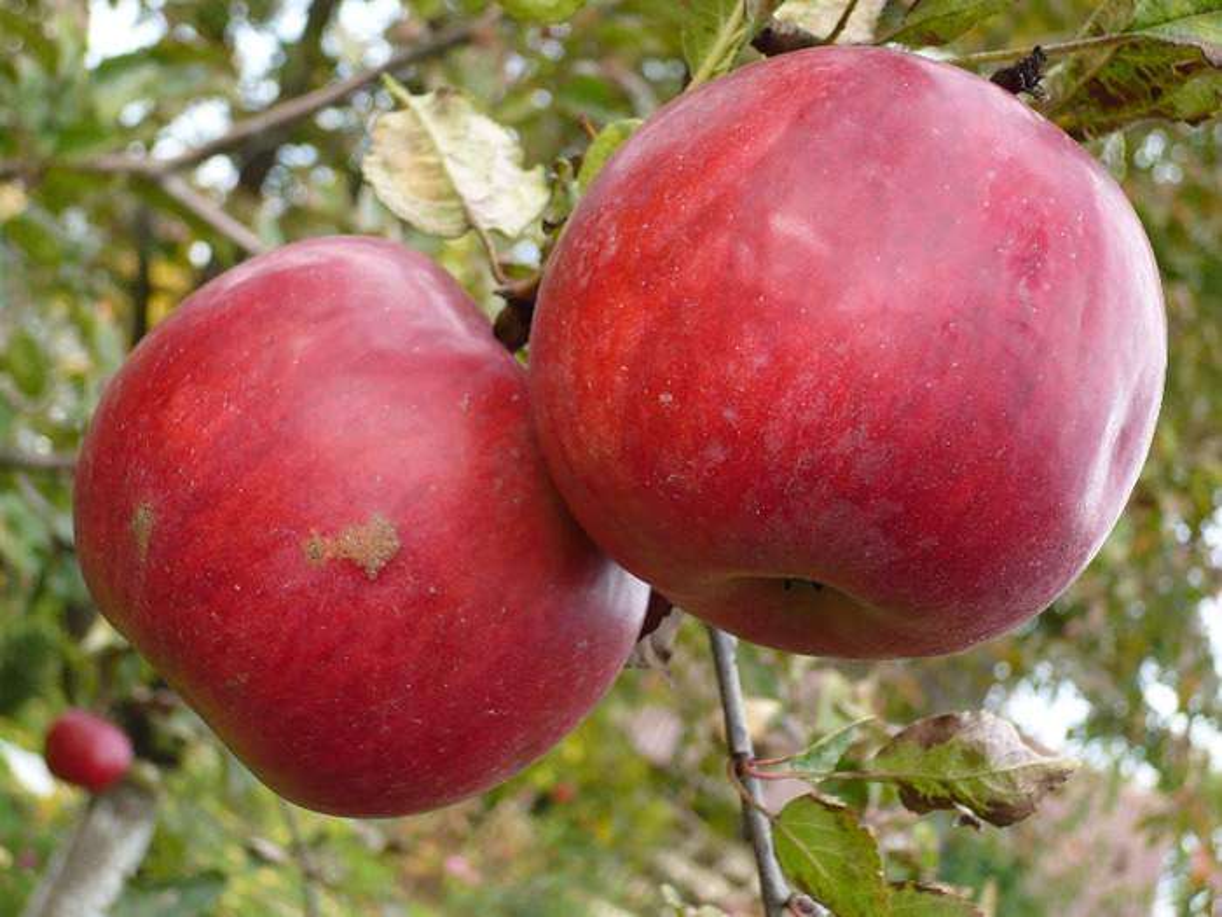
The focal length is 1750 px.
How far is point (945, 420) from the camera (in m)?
0.219
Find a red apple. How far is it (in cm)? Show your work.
Pixel: (851, 357)
Edges: (531, 336), (1160, 378)
Size in pixels = sqrt((1160 - 531)**2 + (378 - 336)**2) = 630 px
Physical size ~ 8.2 cm
Distance from the camera = focal length * physical size / size in pixels = 1750 * 8.2 / 630 = 22.8 cm
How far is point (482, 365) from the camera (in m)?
0.265
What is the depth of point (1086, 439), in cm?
22.6
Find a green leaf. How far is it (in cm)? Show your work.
Pixel: (971, 767)
Edges: (875, 755), (1067, 778)
Size in pixels = sqrt((1067 - 875)**2 + (778 - 755)**2) = 193 px
Physical size ~ 3.0 cm
Distance from the camera = focal length * physical size / size in pixels = 1750 * 3.0 / 193 = 27.2 cm
